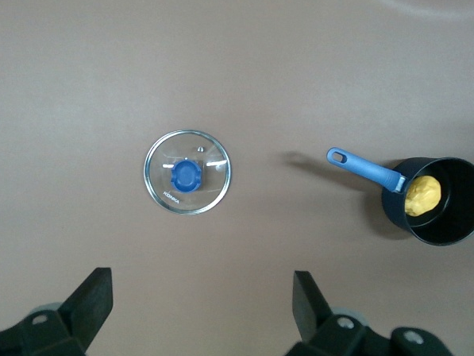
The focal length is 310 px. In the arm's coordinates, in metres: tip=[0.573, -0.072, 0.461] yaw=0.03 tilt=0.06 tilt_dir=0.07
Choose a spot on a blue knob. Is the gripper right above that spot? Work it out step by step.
Blue knob: pixel (186, 172)
Where the gripper would land: (204, 183)
Offset right in the image ≈ -0.031 m
Offset up in the image ≈ 0.027 m
Image right, in the arm's axes = (cos(yaw), sin(yaw)) = (cos(0.03), sin(0.03)) = (1.000, 0.030)
Image up, in the arm's axes = (-sin(yaw), cos(yaw)) = (-0.030, 1.000)
Move = offset right · image right + offset up · image up = -0.031 · (1.000, 0.030) + 0.027 · (-0.030, 1.000) = (-0.032, 0.026) m
Goal = tip + move = (0.573, -0.072) + (-0.032, 0.026) = (0.541, -0.046) m
Length of the move = √((-0.032)² + 0.026²) = 0.041 m
Lined up (within 0.02 m)? 0.041 ≥ 0.02, so no
